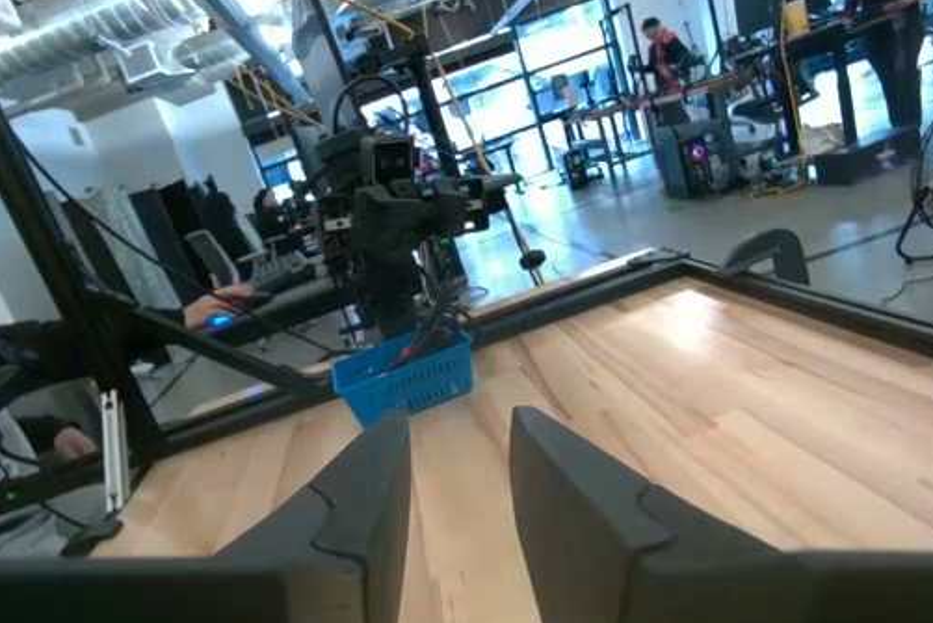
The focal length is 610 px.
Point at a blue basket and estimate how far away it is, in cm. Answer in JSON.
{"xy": [433, 380], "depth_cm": 63.5}
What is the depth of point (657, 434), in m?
0.46
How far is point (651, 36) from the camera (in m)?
4.54
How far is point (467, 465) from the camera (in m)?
0.51
